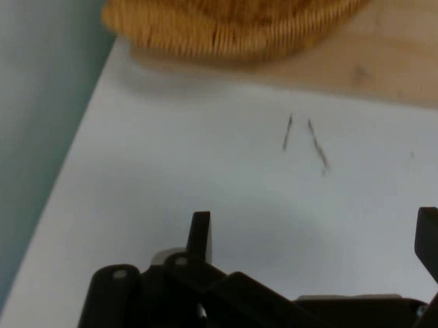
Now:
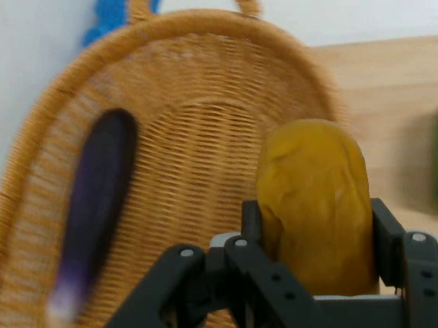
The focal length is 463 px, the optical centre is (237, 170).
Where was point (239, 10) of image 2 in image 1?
out of view
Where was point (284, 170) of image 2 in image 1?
out of view
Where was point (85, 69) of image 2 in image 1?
out of view
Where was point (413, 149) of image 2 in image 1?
out of view
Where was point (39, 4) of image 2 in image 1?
out of view
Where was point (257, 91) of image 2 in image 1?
out of view
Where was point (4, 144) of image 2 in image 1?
out of view
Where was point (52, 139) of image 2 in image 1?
out of view
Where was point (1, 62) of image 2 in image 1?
out of view
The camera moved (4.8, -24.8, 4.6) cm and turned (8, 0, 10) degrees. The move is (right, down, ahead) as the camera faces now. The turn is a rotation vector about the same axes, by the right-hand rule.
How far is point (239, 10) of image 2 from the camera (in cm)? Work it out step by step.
In image 1: out of view, so can't triangulate
Estimated depth ~ 35.5 cm
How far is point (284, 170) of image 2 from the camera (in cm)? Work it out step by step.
In image 1: out of view, so can't triangulate
Estimated depth ~ 17.7 cm
